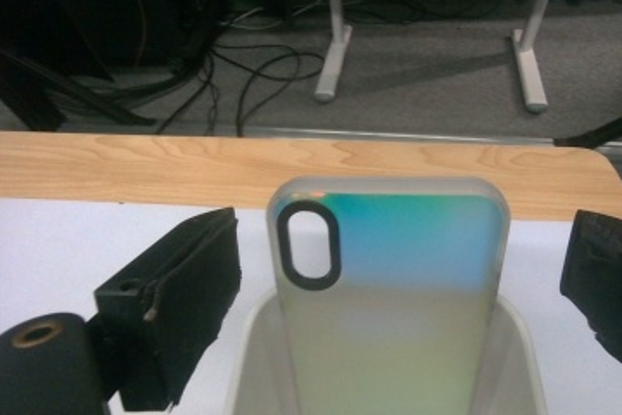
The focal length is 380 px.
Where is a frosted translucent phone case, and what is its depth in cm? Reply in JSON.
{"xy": [386, 320], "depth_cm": 12.9}
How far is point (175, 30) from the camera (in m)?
1.305
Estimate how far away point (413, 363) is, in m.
0.138
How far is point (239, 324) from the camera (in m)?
0.228
